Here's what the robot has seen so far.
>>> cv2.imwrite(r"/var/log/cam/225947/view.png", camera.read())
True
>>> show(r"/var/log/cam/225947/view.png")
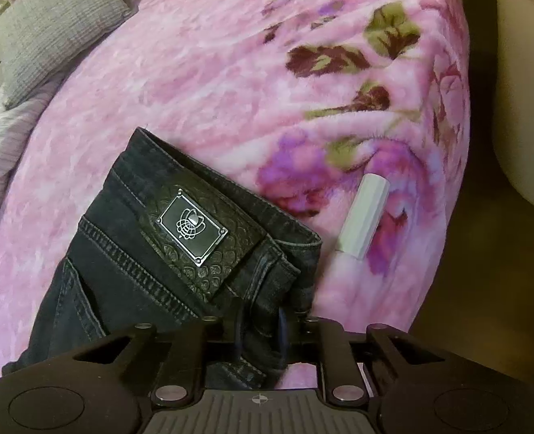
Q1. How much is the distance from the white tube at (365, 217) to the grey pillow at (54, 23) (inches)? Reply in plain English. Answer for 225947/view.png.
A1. 31.1 inches or so.

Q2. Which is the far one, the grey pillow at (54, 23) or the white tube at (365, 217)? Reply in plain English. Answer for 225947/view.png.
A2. Looks like the grey pillow.

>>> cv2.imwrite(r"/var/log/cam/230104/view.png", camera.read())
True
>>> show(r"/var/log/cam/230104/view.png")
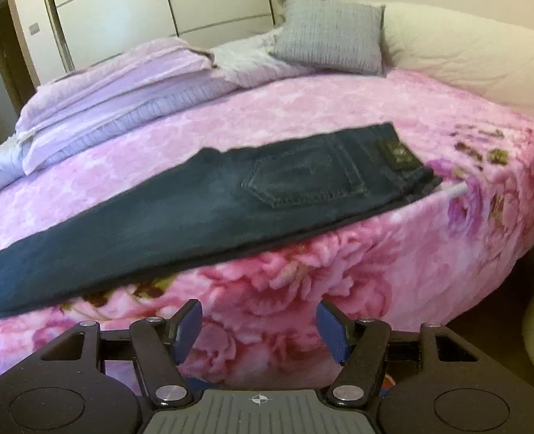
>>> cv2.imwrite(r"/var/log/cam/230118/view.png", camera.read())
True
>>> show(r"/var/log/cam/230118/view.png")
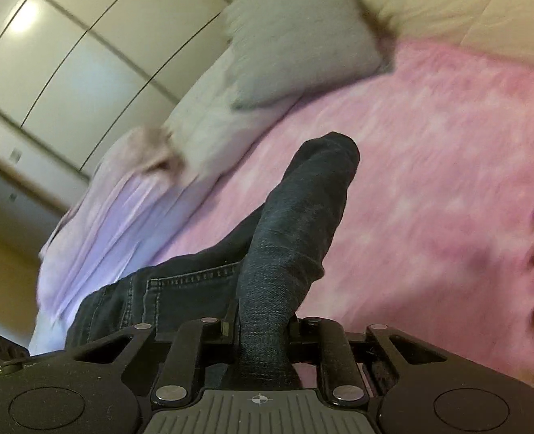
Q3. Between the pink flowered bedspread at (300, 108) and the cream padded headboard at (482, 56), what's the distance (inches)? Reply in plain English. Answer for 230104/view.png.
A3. I'd say 23.1 inches.

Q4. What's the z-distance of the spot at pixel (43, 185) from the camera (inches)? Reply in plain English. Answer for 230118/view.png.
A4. 71.2 inches from the camera.

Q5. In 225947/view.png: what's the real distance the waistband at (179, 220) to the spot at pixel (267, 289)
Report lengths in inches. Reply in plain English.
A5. Around 3.1 inches.

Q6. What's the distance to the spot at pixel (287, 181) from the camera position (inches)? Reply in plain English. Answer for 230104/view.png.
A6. It's 17.5 inches away.

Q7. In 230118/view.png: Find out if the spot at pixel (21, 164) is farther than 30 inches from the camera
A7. yes

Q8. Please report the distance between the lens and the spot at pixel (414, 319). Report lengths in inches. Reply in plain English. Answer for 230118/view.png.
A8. Around 12.8 inches.

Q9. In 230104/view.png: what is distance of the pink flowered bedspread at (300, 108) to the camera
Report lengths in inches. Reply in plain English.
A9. About 29.8 inches from the camera.

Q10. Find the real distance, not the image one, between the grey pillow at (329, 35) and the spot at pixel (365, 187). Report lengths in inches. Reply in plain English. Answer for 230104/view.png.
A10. That's roughly 32.0 inches.

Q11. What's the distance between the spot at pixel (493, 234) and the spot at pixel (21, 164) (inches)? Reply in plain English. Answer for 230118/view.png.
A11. Close to 101.5 inches.

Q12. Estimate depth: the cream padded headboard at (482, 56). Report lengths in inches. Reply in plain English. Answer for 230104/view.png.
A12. 23.5 inches, roughly.

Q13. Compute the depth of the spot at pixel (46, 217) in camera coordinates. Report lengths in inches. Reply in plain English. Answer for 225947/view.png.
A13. Roughly 13.6 inches.

